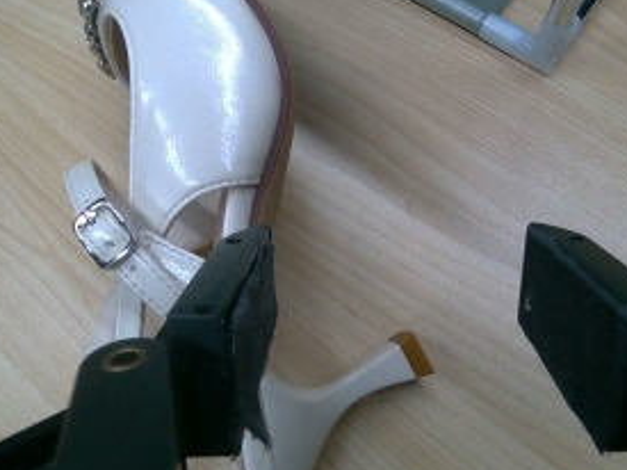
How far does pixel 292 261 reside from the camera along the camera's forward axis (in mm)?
196

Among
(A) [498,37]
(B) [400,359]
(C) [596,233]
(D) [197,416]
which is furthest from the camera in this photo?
(A) [498,37]

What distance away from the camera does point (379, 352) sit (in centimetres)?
16.4

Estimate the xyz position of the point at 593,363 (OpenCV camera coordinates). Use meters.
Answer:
(0.043, 0.020, 0.072)

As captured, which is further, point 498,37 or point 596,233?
point 498,37

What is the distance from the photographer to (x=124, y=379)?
0.066 metres

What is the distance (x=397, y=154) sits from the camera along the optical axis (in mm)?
205

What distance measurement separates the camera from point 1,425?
191mm

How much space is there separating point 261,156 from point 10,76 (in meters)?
0.168

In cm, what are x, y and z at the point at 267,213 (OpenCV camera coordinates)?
(-1.4, -0.7, 15.3)

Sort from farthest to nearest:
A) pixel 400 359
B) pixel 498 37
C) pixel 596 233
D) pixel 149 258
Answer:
pixel 498 37 → pixel 596 233 → pixel 400 359 → pixel 149 258

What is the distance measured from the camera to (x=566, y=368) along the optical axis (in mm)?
81

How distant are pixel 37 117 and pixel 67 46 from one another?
39 mm

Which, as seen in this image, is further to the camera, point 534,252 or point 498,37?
point 498,37

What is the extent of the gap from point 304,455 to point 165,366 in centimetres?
9.4

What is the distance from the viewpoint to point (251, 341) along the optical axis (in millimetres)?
84

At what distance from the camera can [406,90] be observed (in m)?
0.213

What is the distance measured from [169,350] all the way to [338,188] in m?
0.140

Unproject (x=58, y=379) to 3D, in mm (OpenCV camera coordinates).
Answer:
(-94, 54, 194)

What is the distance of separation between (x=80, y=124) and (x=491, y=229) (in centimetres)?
18.3

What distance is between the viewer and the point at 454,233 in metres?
0.191

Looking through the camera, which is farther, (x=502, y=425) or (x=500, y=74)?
(x=500, y=74)

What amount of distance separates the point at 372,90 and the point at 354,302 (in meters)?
0.094
